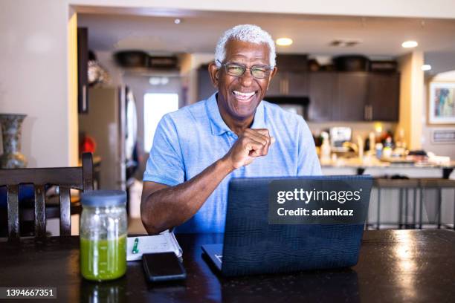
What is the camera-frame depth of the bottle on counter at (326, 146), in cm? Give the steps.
Opposite edges: (326, 131), (325, 161)
Physical size parallel to the image plane ≈ 36.0 cm
Size in the image = sqrt((326 - 325)^2 + (161 - 131)^2) = 30 px
Focal length ≈ 440 px
Distance = focal length * physical size / size in the image = 440 * 36.0 / 30 = 528.0 cm
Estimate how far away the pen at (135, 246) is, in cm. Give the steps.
Opposite edges: (135, 238), (135, 253)
Physical size parallel to the image plane ≈ 3.8 cm
Size in the image = 253 - 238 = 15 px
Distance = focal length * physical size / size in the image = 440 * 3.8 / 15 = 111.5 cm
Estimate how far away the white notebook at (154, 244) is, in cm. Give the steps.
Opposite edges: (126, 253), (182, 249)
Physical size parallel to the image plane ≈ 13.9 cm
Size in the image = sqrt((182 - 126)^2 + (253 - 249)^2) = 56 px
Distance = focal length * physical size / size in the image = 440 * 13.9 / 56 = 109.2 cm
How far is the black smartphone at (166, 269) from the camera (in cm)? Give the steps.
Opposite edges: (143, 267), (184, 267)
Physical size parallel to the image plane ≈ 8.6 cm
Size in the image = 184 - 143 = 41 px
Distance = focal length * physical size / size in the image = 440 * 8.6 / 41 = 92.3 cm
